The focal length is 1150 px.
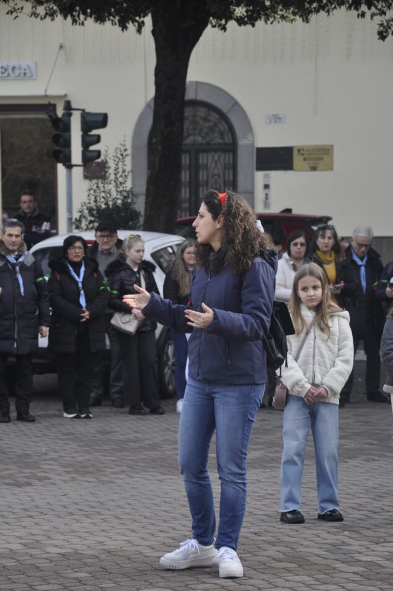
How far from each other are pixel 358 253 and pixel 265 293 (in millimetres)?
7147

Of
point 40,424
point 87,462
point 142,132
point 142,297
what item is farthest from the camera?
point 142,132

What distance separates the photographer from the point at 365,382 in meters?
12.8

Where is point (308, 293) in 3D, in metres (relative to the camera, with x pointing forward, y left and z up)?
(7.24, -0.70, 0.01)

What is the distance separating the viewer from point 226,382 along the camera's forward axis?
5.67 m

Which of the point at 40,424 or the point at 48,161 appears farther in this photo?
the point at 48,161

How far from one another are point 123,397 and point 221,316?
677cm

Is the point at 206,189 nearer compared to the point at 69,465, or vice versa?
the point at 69,465

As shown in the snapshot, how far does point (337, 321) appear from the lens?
23.9 feet

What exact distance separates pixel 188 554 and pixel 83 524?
50.4 inches

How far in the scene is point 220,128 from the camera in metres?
23.4

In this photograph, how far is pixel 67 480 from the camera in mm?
8378

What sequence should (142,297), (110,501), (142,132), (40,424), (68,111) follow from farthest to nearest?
(142,132) > (68,111) > (40,424) > (110,501) > (142,297)

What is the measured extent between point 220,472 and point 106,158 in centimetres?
1612

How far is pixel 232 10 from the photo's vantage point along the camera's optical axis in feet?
59.4

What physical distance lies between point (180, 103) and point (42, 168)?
8364 mm

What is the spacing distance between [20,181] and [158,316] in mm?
18303

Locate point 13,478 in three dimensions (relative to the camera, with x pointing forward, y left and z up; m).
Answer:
(8.43, 1.34, -1.35)

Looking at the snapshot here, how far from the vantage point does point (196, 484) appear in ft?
19.2

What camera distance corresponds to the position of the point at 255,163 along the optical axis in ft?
75.6

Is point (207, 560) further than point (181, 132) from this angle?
No

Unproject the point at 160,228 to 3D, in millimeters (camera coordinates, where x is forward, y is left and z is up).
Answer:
(15824, 491, 917)

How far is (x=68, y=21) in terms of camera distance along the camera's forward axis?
2296 centimetres
